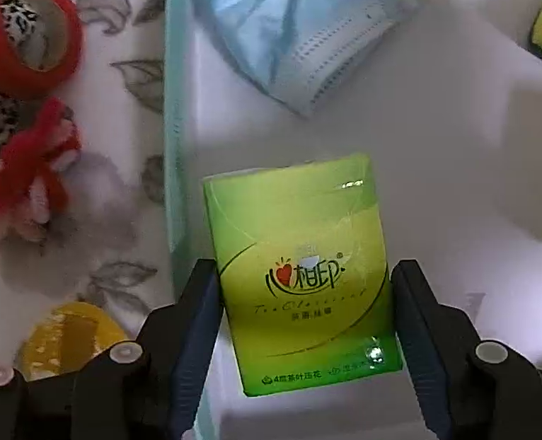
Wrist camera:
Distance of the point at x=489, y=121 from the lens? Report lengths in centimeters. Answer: 15.5
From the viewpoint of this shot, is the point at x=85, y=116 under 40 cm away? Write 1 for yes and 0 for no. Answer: 1
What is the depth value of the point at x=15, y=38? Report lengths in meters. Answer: 0.154
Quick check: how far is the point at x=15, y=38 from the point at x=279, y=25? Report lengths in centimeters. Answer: 11.8
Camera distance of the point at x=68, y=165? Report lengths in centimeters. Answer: 16.3
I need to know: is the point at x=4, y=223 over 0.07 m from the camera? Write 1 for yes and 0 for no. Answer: 1
